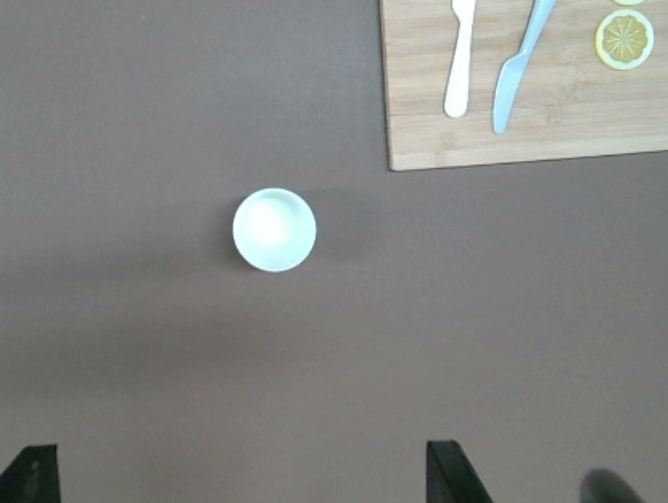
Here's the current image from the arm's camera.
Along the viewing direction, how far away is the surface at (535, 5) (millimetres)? Depth: 624 millimetres.
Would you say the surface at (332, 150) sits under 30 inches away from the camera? yes
